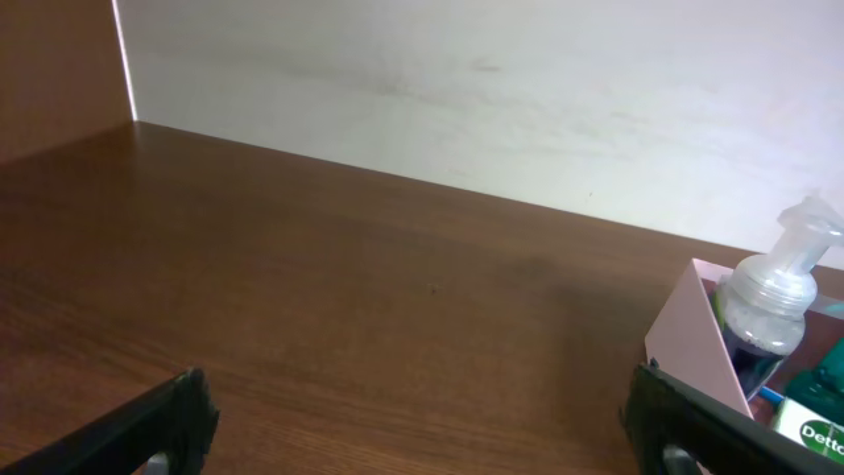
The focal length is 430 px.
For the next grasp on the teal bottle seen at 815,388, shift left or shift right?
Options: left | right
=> right
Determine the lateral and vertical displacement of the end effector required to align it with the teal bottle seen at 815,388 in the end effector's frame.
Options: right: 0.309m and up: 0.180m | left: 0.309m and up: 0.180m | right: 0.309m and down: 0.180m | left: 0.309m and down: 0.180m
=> right: 0.309m and down: 0.180m
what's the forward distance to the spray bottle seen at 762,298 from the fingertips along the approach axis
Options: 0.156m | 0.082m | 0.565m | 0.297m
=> 0.156m
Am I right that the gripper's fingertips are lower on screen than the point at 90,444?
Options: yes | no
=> no
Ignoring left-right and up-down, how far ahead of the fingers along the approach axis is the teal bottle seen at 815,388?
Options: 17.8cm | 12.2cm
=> 17.8cm
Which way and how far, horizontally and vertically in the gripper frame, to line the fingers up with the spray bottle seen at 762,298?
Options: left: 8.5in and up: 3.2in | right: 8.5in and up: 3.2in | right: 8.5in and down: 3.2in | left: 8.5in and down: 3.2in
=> right: 8.5in and down: 3.2in
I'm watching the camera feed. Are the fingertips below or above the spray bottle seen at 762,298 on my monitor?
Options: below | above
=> below
